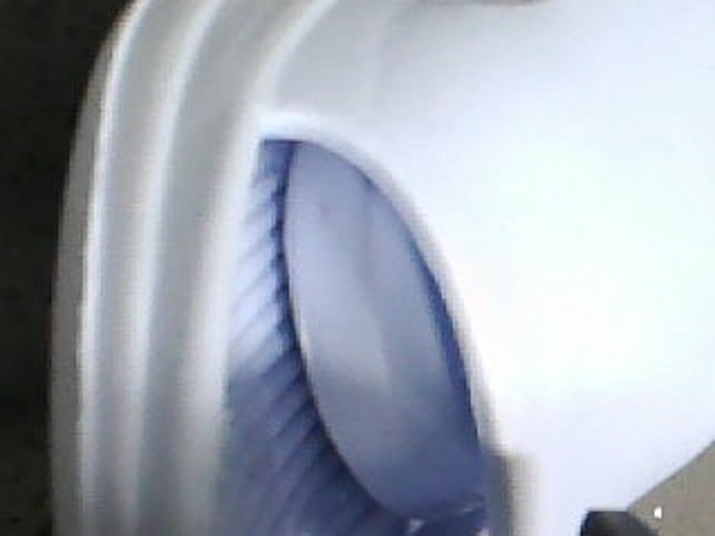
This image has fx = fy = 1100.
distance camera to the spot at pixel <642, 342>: 140 mm
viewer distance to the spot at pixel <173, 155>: 102 mm
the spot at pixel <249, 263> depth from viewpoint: 123 mm
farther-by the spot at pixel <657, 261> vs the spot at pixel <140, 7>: 30 mm
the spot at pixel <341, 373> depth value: 132 mm
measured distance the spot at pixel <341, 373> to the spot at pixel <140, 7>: 48 mm
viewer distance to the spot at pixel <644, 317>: 140 mm
